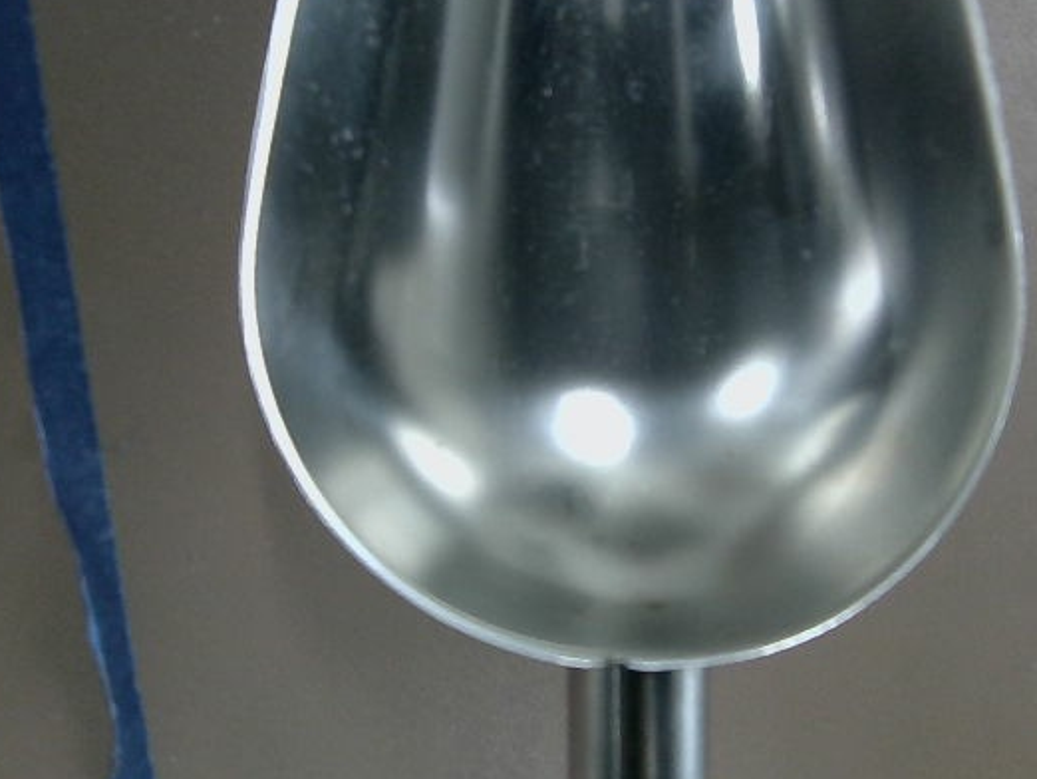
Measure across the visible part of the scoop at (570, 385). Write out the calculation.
Physical size ≈ 12.7 cm
Endpoints: (257, 385), (1012, 385)
Size in the image = 1012 − 257 = 755 px
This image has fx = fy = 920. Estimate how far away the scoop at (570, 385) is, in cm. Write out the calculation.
Distance = focal length × physical size ÷ size in the image = 920 × 12.7 ÷ 755 = 15.5 cm
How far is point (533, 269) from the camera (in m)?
0.14
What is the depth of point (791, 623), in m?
0.13
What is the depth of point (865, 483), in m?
0.14
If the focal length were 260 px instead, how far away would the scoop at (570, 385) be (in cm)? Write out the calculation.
Distance = focal length × physical size ÷ size in the image = 260 × 12.7 ÷ 755 = 4.4 cm
